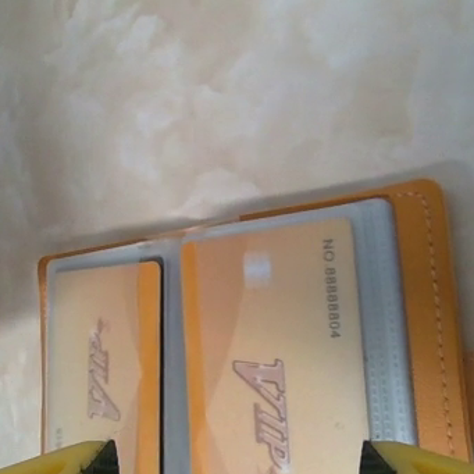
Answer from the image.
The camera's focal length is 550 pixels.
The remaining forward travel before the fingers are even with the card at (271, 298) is 6 cm.
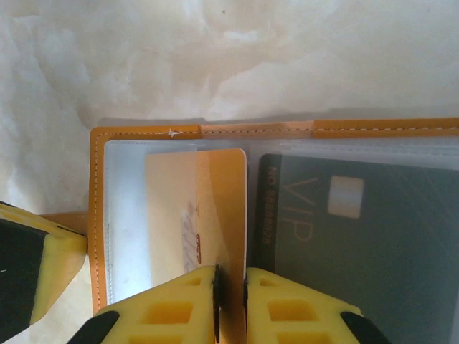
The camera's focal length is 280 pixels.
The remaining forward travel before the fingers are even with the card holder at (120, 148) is 5 cm.
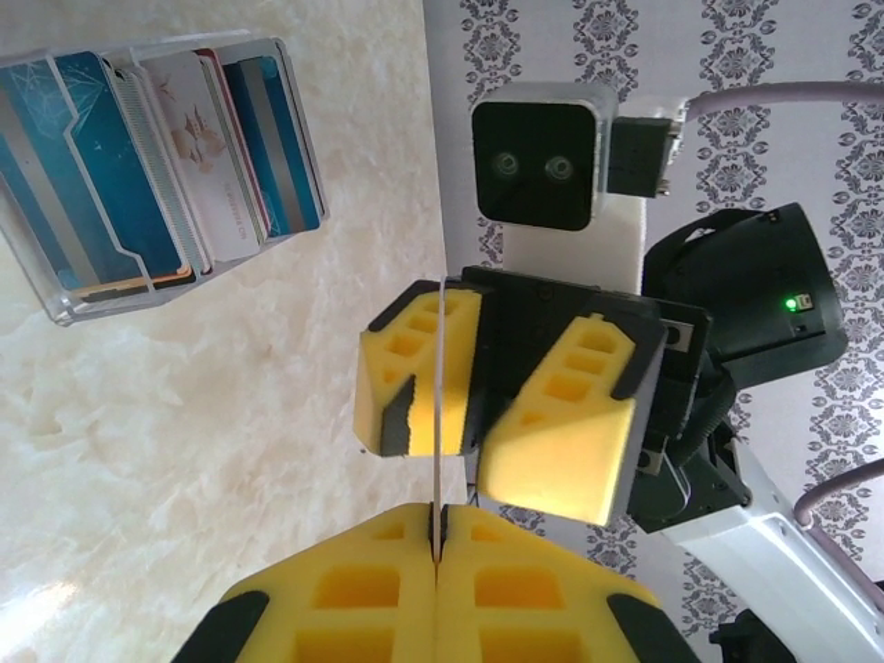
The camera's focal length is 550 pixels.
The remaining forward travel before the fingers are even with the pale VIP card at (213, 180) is 19 cm.
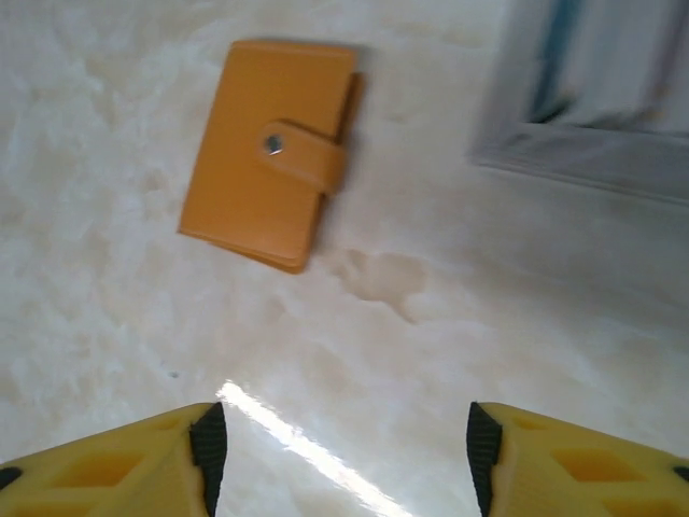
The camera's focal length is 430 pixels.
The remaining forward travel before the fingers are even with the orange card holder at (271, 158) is 13 cm.
